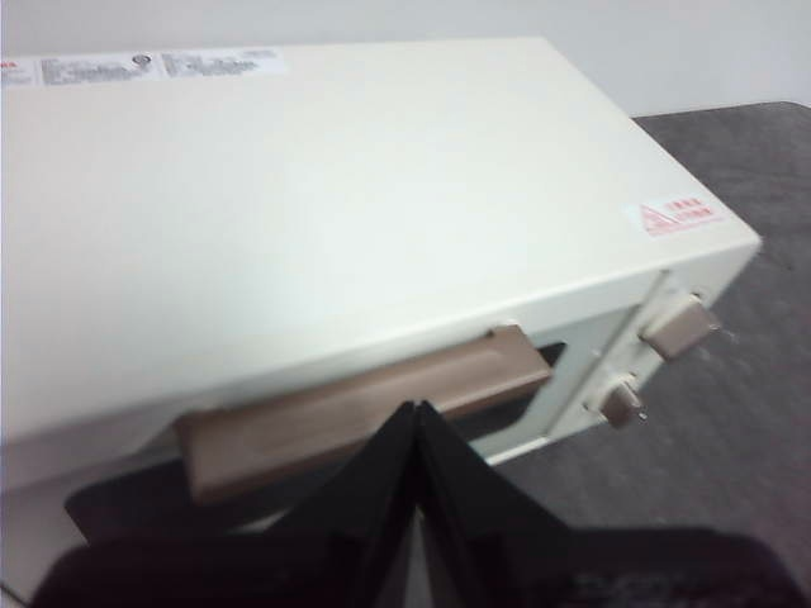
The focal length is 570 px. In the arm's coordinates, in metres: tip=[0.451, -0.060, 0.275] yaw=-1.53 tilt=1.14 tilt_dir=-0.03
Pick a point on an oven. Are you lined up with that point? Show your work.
Oven: at (316, 190)
Spot straight below the gripper: (393, 533)
Error right in the picture ≈ -0.037 m
Error up in the picture ≈ 0.141 m
Picture right, in the arm's axes = (cos(yaw), sin(yaw)) = (cos(-1.53), sin(-1.53)) = (0.041, -0.999)
Picture up, in the arm's axes = (-sin(yaw), cos(yaw)) = (0.999, 0.041)
Move = error right × picture right + error up × picture up = -0.037 × (0.041, -0.999) + 0.141 × (0.999, 0.041) = (0.139, 0.043) m
Goal = tip + move = (0.451, -0.060) + (0.139, 0.043) = (0.590, -0.017) m
Distance to move = √(0.139² + 0.043²) = 0.145 m
Lined up (within 0.02 m)? 0.145 ≥ 0.02, so no
